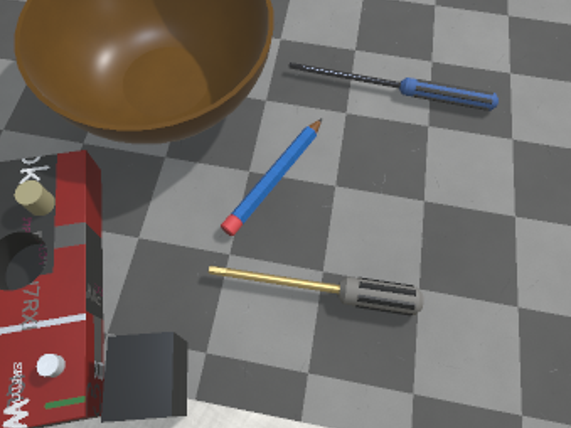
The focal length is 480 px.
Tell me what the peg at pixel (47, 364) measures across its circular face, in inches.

0.4

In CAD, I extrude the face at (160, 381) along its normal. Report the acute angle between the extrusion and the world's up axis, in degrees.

0

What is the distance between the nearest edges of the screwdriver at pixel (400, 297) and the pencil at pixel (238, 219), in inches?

0.8

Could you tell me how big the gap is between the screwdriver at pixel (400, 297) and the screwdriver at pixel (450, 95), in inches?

5.2

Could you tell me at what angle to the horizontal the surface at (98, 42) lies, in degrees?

46

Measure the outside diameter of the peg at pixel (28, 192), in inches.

0.6

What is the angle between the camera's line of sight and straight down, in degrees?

21

